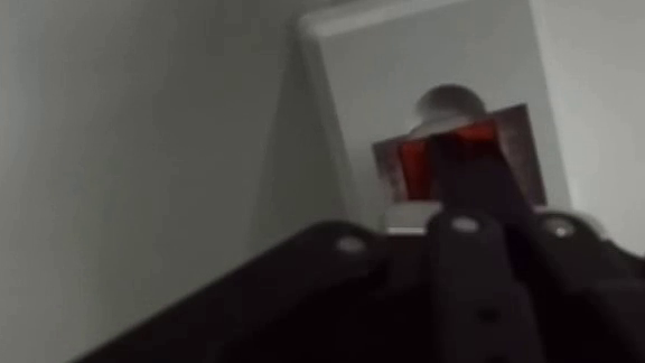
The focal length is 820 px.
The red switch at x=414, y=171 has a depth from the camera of 17.0 centimetres.
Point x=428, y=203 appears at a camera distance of 15.5 centimetres.
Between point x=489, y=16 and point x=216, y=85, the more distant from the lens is point x=216, y=85.
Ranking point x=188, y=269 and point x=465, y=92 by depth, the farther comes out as point x=188, y=269.
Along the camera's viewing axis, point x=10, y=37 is 19.4 centimetres out.
